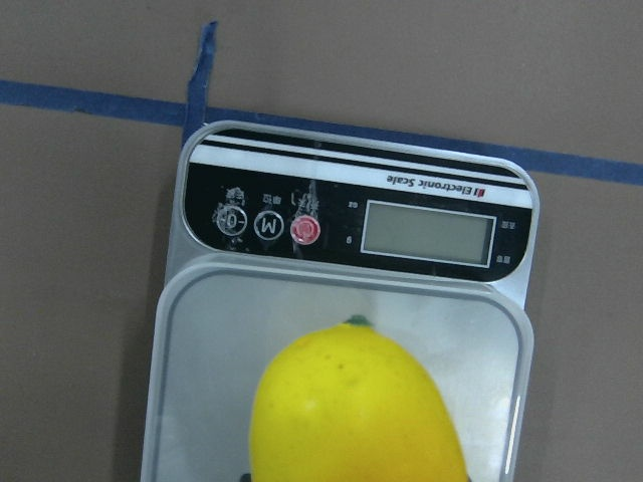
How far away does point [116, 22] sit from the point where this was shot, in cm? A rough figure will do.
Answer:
Around 19 cm.
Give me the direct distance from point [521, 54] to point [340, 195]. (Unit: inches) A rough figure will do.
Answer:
4 in or so.
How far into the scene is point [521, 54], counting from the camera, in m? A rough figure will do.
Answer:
The camera is 0.21 m from point [521, 54].
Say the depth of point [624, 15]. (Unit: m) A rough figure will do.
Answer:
0.21 m.
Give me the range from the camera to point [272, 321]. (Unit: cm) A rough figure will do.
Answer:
Around 17 cm.
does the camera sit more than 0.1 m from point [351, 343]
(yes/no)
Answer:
yes
